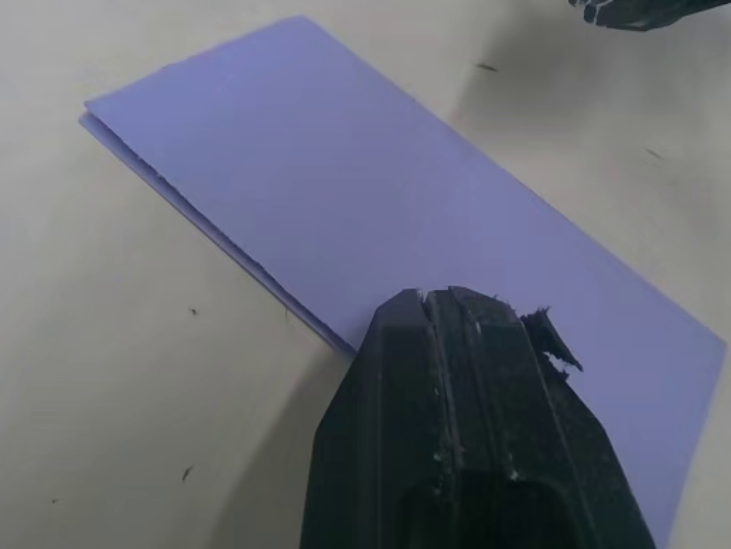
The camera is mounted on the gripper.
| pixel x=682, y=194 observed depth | 0.15 m |
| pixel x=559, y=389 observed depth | 0.07 m |
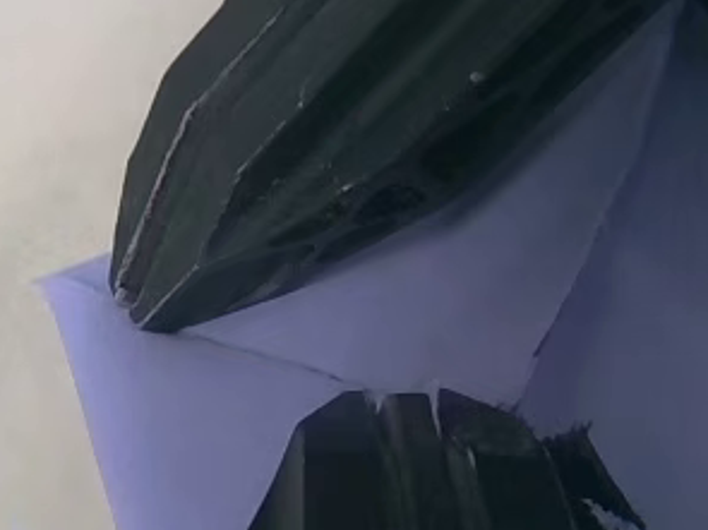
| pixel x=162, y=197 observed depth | 0.10 m |
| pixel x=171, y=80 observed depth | 0.10 m |
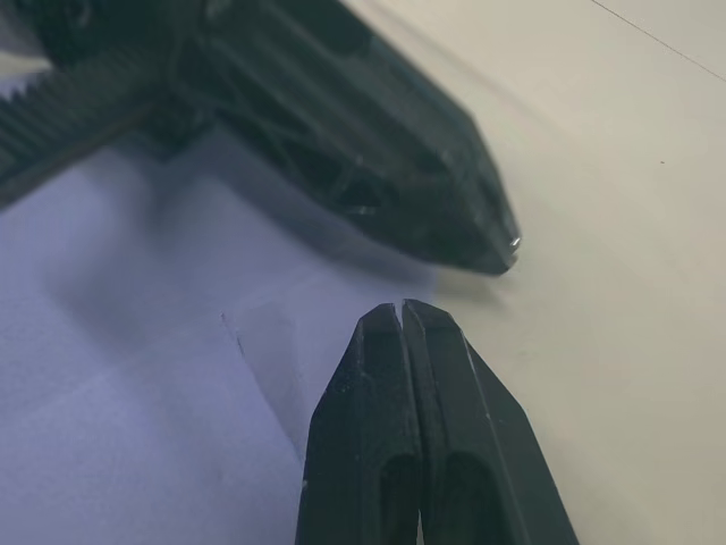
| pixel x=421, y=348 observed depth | 0.07 m |
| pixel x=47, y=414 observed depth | 0.09 m |
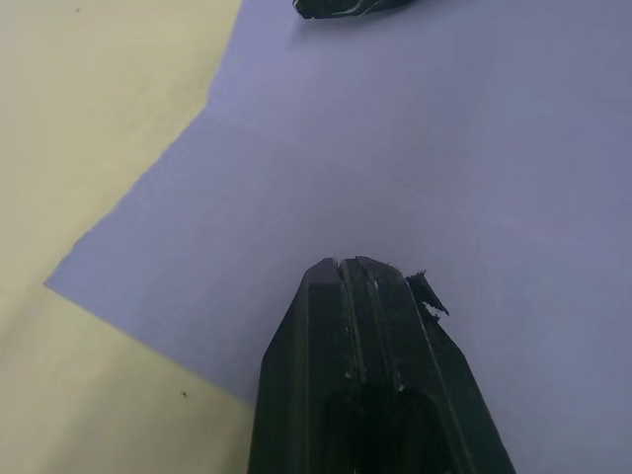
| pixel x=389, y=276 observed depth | 0.07 m |
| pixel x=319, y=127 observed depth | 0.12 m |
